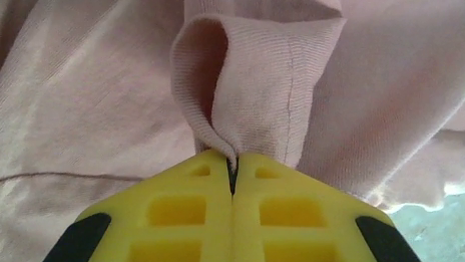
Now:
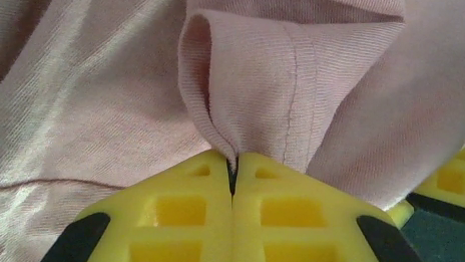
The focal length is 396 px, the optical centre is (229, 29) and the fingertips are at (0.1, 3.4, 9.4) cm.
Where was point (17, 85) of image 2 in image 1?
out of view
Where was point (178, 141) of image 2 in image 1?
[134, 135]
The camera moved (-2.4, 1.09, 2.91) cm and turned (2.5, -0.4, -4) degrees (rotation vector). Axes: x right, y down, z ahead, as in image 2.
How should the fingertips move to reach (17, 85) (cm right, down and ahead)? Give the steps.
In image 1: out of view, so can't triangulate
Estimated depth ≈ 9.7 cm
Right of the camera = (x - centre x) * depth / focal length = (17 - 229) * 9.7 / 396 = -5.2 cm
Down from the camera = (y - centre y) * depth / focal length = (85 - 29) * 9.7 / 396 = 1.4 cm
From the fingertips = (right, down, depth) - fingertips = (-5.2, 1.4, 9.7) - (0.1, 3.4, 9.4) = (-5.3, -2.0, 0.3) cm
Between the fingers? no
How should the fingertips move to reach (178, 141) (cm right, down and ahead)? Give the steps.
In image 1: (134, 135)
Lens distortion: small
Without the rotation = (134, 135) rotated by (-2.5, 0.4, 4) degrees = (128, 147)
Disparity in x = 128 - 178 = -50 px
Pixels from centre = 128 - 229 = -101 px
Depth = (focal length * move right - pixels from centre * move ahead) / disparity = (396 * (-2.4) - (-101) * 2.91) / (-50) = (-950.4 - (-293.91)) / (-50) = -656.49 / (-50) = 13.1 cm
Right of the camera = (x - centre x) * depth / focal length = (178 - 229) * 13.1 / 396 = -1.7 cm
Down from the camera = (y - centre y) * depth / focal length = (141 - 29) * 13.1 / 396 = 3.7 cm
From the fingertips = (right, down, depth) - fingertips = (-1.7, 3.7, 13.1) - (0.1, 3.4, 9.4) = (-1.8, 0.3, 3.7) cm
Between the fingers? no
